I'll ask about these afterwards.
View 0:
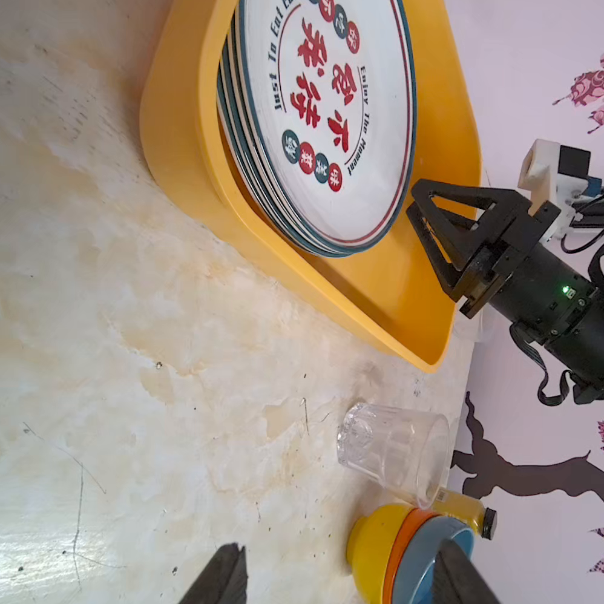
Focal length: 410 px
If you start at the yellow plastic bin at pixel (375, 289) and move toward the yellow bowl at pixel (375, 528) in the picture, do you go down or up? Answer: down
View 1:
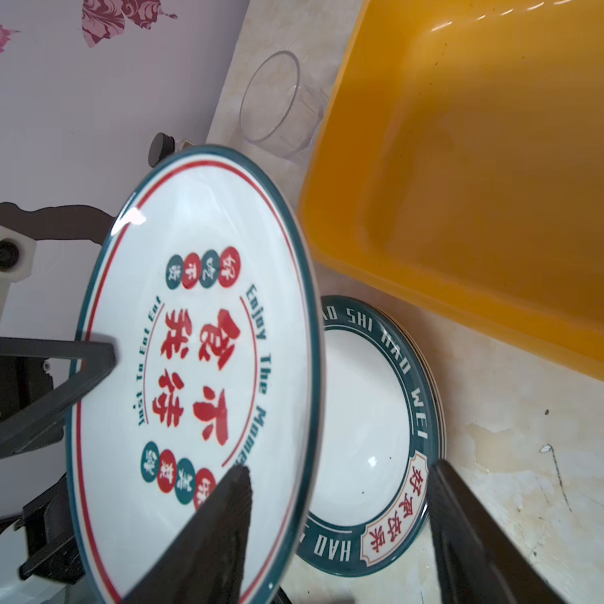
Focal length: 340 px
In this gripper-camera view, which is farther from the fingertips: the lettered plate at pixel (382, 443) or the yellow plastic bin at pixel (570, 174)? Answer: yellow plastic bin
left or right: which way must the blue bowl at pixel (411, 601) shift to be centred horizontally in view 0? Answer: left
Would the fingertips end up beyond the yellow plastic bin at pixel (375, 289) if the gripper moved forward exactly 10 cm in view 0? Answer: no
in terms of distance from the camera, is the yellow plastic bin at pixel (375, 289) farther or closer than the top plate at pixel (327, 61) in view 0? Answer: farther
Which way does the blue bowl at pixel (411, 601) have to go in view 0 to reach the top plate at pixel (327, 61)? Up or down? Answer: up
